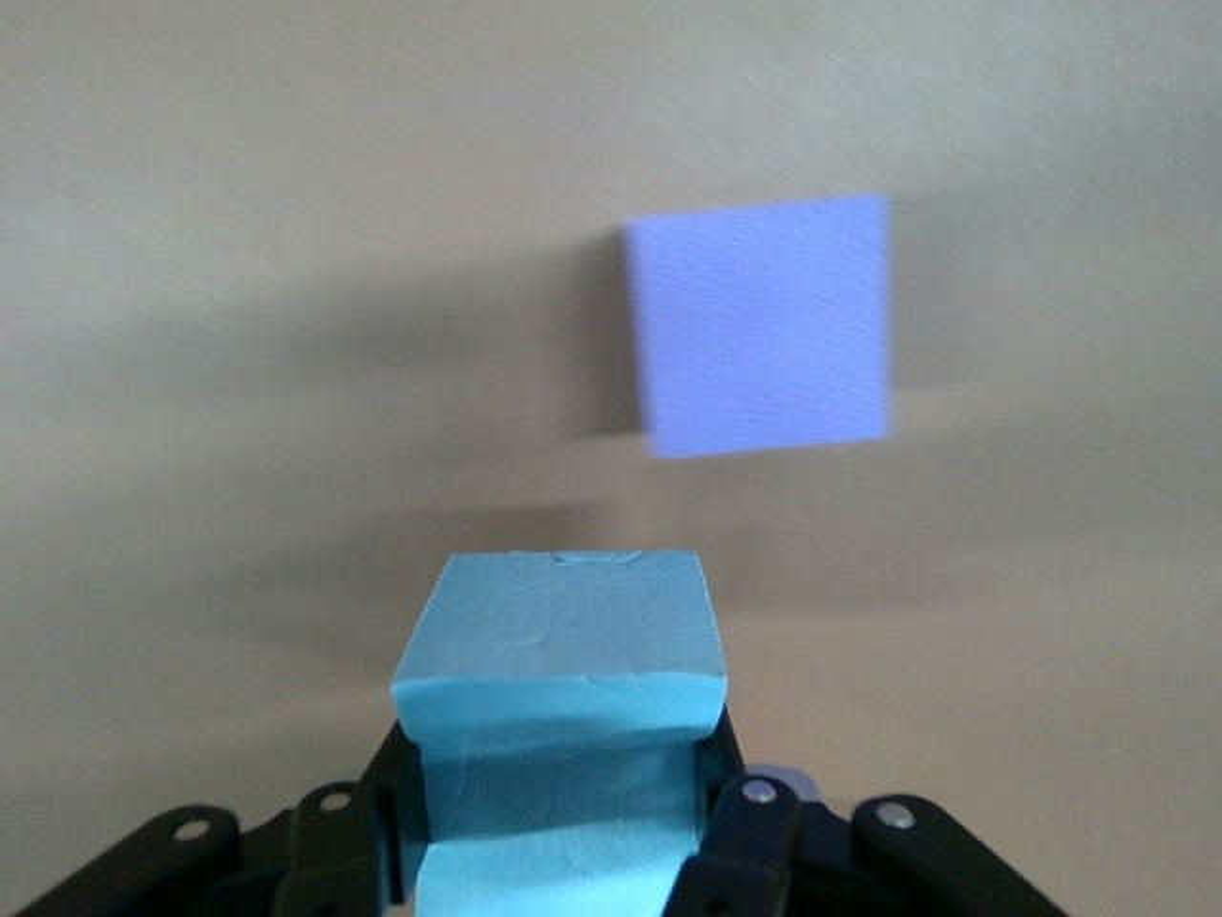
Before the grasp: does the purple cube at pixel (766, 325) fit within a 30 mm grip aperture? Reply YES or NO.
NO
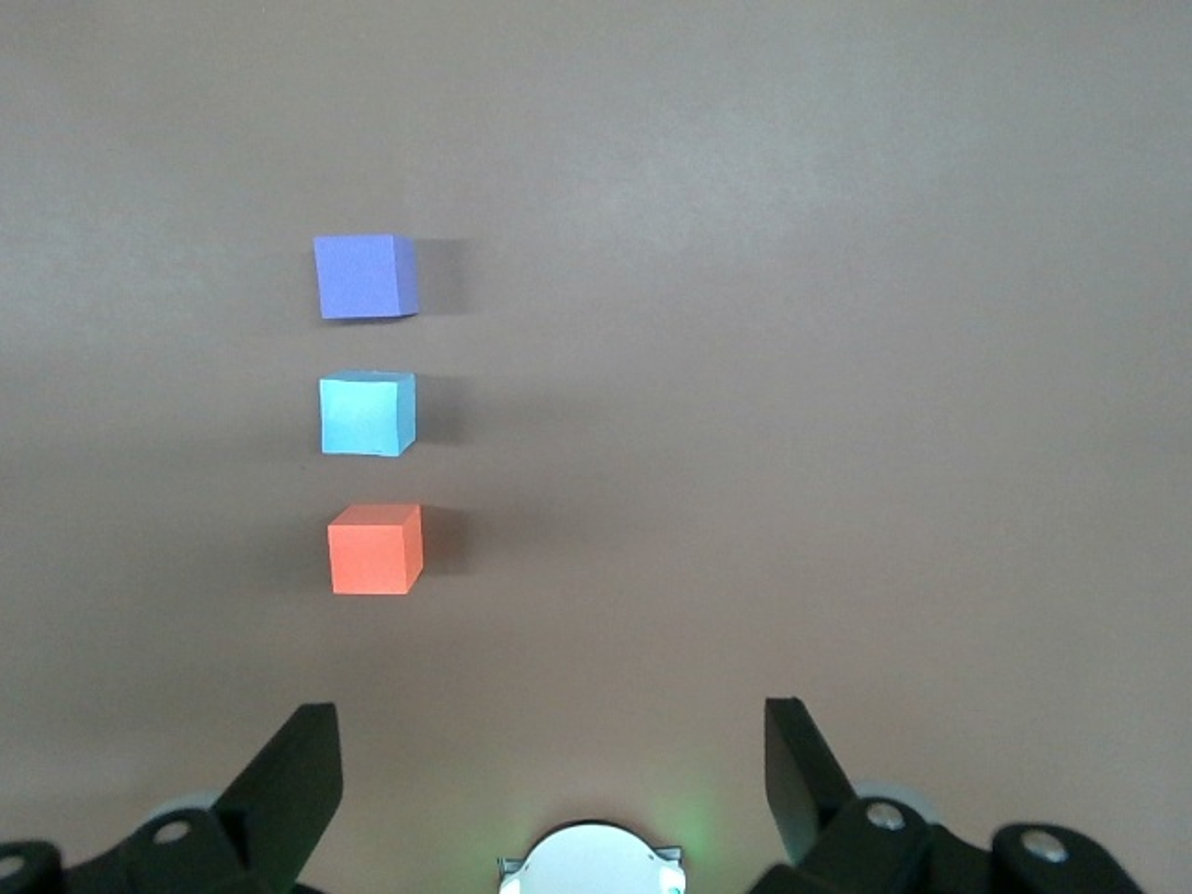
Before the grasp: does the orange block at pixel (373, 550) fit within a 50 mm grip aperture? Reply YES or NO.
NO
